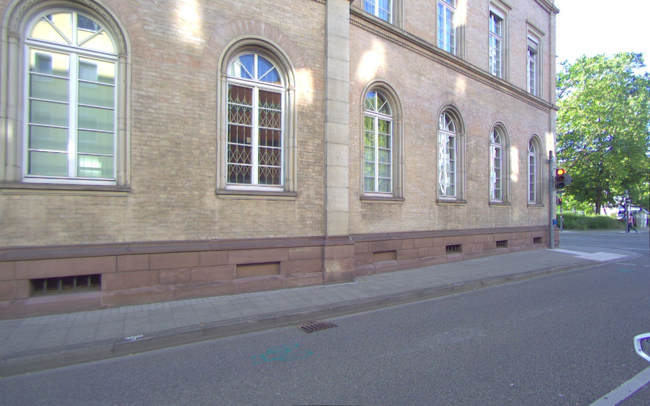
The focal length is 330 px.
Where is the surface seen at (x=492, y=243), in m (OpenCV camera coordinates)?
(5.71, 1.26, 11.54)

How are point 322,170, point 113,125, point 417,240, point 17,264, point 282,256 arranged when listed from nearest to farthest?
point 17,264 → point 113,125 → point 282,256 → point 322,170 → point 417,240

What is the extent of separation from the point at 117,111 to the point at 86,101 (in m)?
0.51

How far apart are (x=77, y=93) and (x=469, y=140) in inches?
404

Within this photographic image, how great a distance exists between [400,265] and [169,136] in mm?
5973

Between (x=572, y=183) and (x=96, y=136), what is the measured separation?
1841 inches

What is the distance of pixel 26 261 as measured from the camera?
4645 mm

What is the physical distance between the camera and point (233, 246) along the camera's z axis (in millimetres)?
6002

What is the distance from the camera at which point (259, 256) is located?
20.5ft

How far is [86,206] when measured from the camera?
16.6ft

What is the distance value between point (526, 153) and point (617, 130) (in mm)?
22137

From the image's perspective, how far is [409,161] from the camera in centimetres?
901

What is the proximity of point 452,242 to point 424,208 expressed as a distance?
1.85 metres

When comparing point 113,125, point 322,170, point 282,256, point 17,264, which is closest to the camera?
point 17,264

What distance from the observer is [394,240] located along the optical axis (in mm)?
8443

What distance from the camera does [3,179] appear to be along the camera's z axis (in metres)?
4.61

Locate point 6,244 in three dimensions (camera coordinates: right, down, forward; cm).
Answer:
(-440, 52, 457)

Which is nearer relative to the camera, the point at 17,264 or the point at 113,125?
the point at 17,264

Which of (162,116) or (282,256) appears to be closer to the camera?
(162,116)

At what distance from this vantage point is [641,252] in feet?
41.3

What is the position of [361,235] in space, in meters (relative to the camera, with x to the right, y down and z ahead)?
(0.80, 0.68, 7.83)

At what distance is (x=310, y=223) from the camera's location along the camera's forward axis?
6835 millimetres

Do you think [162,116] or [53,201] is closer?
[53,201]
